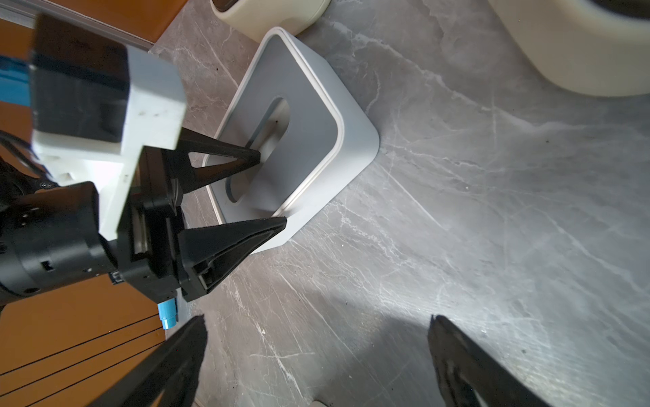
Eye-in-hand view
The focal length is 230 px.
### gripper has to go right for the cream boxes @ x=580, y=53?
Yep

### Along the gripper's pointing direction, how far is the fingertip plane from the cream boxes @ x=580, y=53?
4.5 cm

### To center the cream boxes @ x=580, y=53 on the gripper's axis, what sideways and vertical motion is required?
10.5 cm to the right, 9.6 cm up

